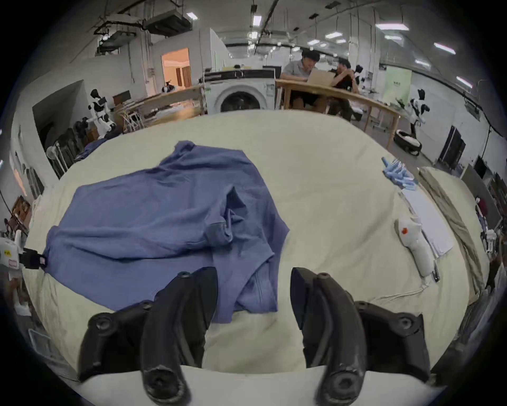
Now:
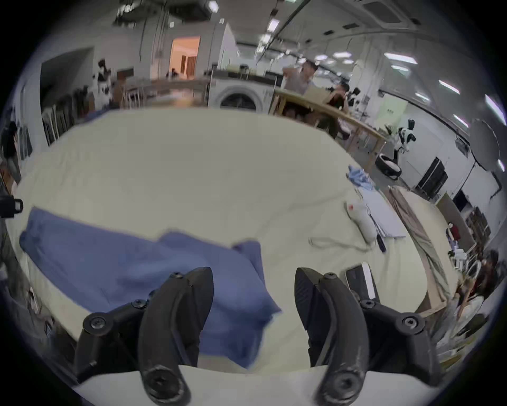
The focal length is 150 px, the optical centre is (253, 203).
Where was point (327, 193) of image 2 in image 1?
[372, 212]
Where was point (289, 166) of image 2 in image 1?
[316, 177]
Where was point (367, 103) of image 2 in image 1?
[371, 79]
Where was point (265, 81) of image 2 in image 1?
[263, 75]
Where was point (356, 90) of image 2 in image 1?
[359, 67]
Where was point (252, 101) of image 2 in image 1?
[254, 98]
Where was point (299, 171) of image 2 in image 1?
[330, 183]
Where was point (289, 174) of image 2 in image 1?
[318, 193]
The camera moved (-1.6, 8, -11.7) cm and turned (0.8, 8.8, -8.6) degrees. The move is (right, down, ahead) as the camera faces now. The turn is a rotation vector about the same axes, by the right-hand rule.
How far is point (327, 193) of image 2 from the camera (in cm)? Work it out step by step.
Match in image 1: (372, 212)
Lens distortion: too large to triangulate
Estimated depth ≈ 38.5 cm
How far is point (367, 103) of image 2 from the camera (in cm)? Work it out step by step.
Match in image 1: (371, 79)
Lens distortion: too large to triangulate
Estimated depth ≈ 389.3 cm
